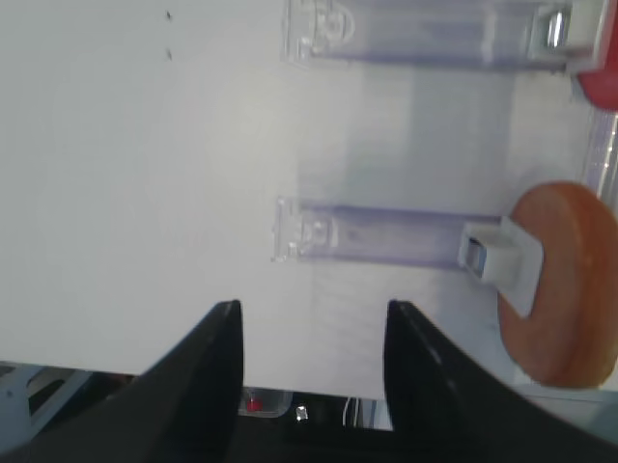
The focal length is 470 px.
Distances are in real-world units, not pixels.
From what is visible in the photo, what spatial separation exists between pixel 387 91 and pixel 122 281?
0.193 m

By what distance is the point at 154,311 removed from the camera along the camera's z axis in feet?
0.965

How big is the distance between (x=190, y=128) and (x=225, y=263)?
3.21 inches

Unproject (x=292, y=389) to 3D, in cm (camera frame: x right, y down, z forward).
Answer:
(-1.2, 11.4, 30.2)

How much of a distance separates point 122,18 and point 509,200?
0.233 metres

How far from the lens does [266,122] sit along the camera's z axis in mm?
263

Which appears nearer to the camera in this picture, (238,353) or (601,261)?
(238,353)

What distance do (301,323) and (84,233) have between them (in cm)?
14.1

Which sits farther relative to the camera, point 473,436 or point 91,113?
point 91,113

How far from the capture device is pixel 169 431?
6.5 cm

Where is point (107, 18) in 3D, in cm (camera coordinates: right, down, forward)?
(-10.9, -10.3, 25.6)

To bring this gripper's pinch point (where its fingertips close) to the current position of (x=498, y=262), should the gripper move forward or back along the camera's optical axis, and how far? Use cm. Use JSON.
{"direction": "forward", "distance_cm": 10.6}

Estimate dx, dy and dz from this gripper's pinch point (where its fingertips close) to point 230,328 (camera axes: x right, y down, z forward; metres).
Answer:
(-0.019, -0.002, -0.016)

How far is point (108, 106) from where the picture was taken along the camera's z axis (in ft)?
0.877

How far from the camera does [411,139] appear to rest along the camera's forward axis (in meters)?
0.260

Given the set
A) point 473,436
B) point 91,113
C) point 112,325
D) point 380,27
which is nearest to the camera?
point 473,436

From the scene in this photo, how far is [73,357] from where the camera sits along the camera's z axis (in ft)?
1.002

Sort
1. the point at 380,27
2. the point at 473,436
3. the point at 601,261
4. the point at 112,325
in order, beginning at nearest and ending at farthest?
the point at 473,436 < the point at 601,261 < the point at 380,27 < the point at 112,325

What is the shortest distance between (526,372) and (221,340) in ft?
0.553

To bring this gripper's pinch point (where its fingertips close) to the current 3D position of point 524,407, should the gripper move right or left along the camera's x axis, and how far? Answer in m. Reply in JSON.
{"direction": "right", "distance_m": 0.031}

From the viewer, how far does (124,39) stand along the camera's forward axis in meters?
0.258

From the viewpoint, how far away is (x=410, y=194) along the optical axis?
266 millimetres

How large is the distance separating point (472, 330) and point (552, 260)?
0.326 feet

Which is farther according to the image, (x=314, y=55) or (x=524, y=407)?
(x=314, y=55)

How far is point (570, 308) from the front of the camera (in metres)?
0.181

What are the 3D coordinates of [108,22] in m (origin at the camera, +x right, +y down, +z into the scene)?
(-0.108, -0.101, 0.257)

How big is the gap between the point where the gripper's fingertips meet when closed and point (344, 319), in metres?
0.171
